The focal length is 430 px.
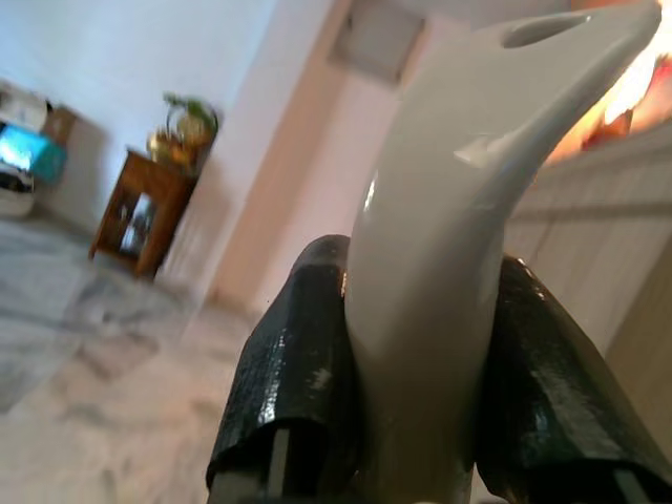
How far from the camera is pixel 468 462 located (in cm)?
6.5

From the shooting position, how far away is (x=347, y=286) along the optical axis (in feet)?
0.206

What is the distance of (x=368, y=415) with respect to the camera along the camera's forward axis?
62 millimetres

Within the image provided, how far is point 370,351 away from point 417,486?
2.4 centimetres

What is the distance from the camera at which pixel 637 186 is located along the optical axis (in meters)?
0.864

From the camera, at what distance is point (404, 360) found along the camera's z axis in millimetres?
58

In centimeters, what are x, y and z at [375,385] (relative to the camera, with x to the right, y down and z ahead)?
(0.6, 2.0, 6.0)

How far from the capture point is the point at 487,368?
0.205 feet

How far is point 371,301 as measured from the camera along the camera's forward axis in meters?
0.058

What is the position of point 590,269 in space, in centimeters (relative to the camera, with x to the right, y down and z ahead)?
(50.7, 4.4, 84.4)

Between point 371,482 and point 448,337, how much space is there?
0.088 ft

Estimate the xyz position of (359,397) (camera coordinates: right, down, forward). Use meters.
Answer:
(0.003, 0.021, 0.061)

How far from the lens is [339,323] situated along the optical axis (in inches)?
2.44

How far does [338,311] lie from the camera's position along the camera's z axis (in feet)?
0.209
